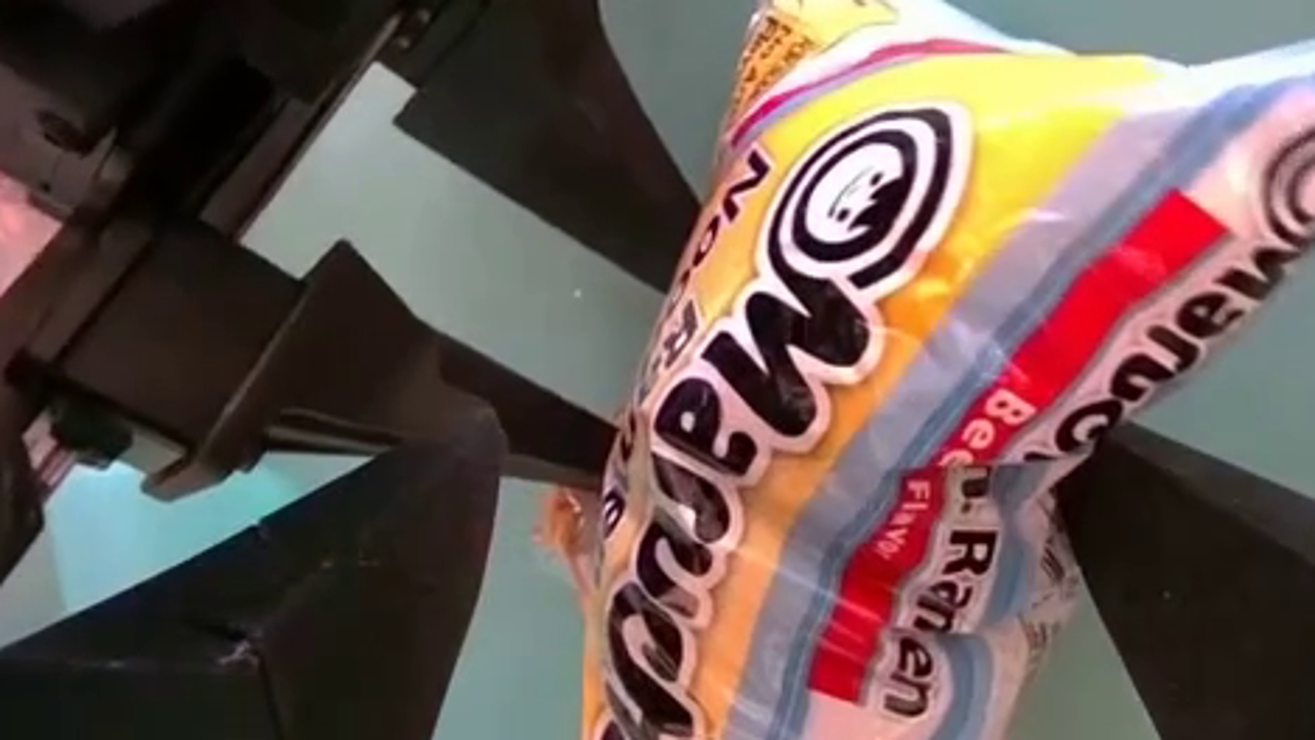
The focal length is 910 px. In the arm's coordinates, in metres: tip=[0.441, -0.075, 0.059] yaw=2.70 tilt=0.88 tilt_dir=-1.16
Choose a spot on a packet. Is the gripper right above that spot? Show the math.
Packet: pixel (1013, 214)
Going straight down, the gripper lands at: (1001, 467)
Offset right in the image: about 0.034 m
Offset up in the image: about 0.023 m
Image right, in the arm's axes = (cos(yaw), sin(yaw)) = (cos(2.70), sin(2.70)) = (-0.904, 0.427)
Image up, in the arm's axes = (-sin(yaw), cos(yaw)) = (-0.427, -0.904)
Move = offset right * image right + offset up * image up = 0.034 * (-0.904, 0.427) + 0.023 * (-0.427, -0.904) = (-0.041, -0.006) m
Goal = tip + move = (0.441, -0.075) + (-0.041, -0.006) = (0.400, -0.081) m
Length of the move = sqrt((-0.041)^2 + (-0.006)^2) = 0.041 m
Lined up (within 0.02 m)? 0.041 >= 0.02, so no
